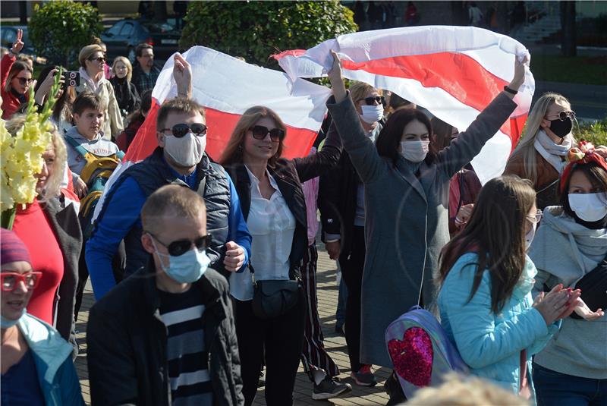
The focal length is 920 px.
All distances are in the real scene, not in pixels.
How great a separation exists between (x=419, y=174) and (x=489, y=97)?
1292 millimetres

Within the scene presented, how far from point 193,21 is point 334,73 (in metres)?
6.36

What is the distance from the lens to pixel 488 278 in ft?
11.9

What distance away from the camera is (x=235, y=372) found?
12.0ft

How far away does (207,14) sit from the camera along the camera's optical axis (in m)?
10.7

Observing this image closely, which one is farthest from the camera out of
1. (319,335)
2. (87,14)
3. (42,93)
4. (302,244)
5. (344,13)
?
(87,14)

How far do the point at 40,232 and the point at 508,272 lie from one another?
1.96 metres

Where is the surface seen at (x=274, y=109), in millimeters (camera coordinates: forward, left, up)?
(6484, 206, 657)

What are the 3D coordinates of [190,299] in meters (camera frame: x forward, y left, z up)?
(3.53, 0.43, -0.37)

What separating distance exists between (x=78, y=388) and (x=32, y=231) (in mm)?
838

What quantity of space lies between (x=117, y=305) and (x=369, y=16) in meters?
38.0

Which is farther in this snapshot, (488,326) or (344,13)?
(344,13)

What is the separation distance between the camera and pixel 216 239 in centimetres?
445

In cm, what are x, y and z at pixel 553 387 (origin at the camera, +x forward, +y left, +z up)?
(443, -120, -89)

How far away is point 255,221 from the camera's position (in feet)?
16.4

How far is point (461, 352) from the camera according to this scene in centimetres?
361

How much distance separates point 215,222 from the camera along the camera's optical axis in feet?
14.6

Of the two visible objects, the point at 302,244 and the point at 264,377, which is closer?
the point at 302,244

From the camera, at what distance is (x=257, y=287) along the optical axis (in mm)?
4926

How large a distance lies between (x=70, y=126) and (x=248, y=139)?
3.68 meters

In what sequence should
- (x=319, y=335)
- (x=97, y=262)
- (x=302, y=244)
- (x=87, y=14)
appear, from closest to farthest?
1. (x=97, y=262)
2. (x=302, y=244)
3. (x=319, y=335)
4. (x=87, y=14)

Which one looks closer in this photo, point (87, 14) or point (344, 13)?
point (344, 13)

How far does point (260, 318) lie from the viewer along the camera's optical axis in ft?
16.3
